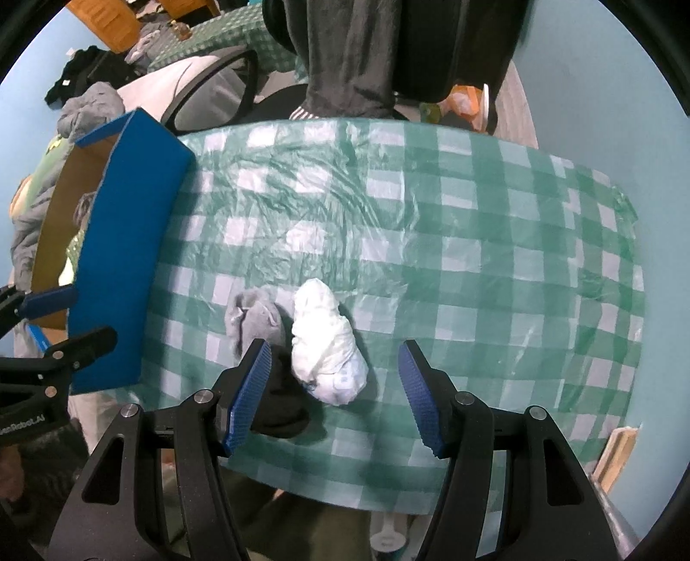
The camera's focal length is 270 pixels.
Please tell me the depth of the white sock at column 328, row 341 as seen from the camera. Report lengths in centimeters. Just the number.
17.7
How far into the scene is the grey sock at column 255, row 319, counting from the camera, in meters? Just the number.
0.186
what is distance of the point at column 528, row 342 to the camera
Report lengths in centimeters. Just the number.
18.2
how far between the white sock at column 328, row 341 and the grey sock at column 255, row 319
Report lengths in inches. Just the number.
2.2
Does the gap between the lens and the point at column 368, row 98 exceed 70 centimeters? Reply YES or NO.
NO
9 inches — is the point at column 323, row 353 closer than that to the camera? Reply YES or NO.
YES
